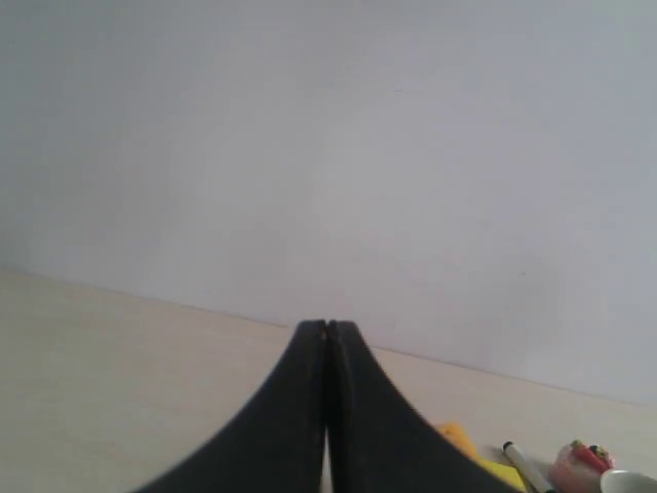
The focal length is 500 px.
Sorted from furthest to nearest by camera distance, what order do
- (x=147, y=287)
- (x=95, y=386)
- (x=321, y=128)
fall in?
1. (x=147, y=287)
2. (x=321, y=128)
3. (x=95, y=386)

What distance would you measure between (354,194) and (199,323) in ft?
0.840

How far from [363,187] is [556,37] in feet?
0.906

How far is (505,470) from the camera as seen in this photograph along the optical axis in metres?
0.441

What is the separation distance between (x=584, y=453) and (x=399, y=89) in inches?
16.96

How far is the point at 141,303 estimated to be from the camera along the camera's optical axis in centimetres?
64.9

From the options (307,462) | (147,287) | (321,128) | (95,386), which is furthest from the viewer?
(147,287)

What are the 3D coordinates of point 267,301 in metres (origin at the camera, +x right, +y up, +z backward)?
(-0.080, -0.105, -0.680)

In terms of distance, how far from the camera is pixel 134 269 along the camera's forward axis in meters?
0.656

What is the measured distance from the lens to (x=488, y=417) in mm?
621

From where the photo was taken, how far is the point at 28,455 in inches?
15.34

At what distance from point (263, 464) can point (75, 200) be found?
63.9cm

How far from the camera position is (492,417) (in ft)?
2.045

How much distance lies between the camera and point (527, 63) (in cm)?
58.8

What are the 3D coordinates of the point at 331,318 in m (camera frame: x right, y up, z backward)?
(0.006, -0.131, -0.693)

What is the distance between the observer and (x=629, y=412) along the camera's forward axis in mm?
736

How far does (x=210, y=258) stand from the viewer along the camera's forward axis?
0.656m

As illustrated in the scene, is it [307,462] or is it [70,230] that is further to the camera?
[70,230]

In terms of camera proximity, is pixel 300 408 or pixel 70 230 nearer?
pixel 300 408

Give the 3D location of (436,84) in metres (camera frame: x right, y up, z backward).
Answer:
(0.129, 0.162, -0.592)

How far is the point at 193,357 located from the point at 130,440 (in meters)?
0.141

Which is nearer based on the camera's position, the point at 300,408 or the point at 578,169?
the point at 300,408

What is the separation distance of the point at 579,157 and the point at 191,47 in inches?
18.94
